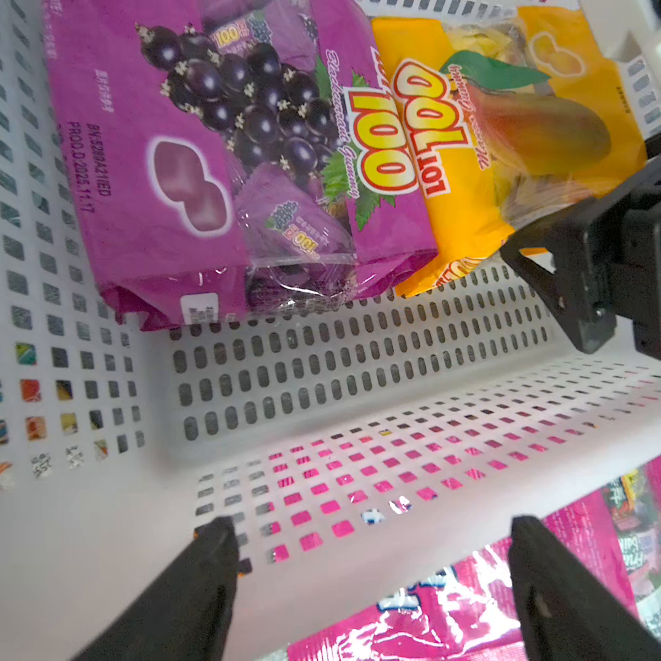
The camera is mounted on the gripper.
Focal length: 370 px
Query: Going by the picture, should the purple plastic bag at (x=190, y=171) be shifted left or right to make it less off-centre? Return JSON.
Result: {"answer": "right"}
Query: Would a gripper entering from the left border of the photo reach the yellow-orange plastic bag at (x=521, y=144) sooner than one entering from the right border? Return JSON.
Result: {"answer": "no"}
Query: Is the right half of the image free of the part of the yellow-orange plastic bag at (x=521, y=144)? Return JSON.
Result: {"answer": "no"}
